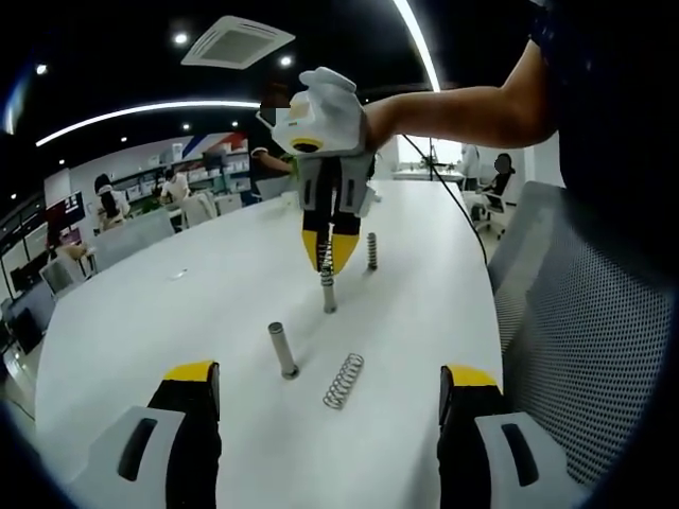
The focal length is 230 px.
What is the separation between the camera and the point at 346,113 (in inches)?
6.27

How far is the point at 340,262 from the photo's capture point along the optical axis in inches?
9.10

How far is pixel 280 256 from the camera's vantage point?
459mm

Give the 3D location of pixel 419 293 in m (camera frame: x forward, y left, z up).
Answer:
(0.286, -0.113, -0.042)

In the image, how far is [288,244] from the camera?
0.522 m

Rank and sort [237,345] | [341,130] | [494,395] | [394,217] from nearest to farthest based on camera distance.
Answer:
[494,395], [341,130], [237,345], [394,217]

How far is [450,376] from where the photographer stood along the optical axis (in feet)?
0.287

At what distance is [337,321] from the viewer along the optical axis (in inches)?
9.89

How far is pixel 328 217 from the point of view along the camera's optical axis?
9.62 inches

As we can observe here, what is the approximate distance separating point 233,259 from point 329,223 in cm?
32.3

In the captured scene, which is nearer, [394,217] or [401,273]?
[401,273]

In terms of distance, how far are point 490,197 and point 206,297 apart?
11.825 ft

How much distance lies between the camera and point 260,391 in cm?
16.7

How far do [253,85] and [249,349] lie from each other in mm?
4513

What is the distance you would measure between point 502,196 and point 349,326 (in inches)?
136.53

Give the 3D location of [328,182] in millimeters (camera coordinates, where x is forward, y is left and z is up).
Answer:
(237, 8, 87)

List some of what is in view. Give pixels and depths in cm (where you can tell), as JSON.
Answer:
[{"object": "mesh chair", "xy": [584, 319]}, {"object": "bare metal pin", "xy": [283, 348], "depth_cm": 16.8}, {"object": "loose spring", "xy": [342, 380], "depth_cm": 17.7}]

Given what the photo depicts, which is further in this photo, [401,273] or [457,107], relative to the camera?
[401,273]
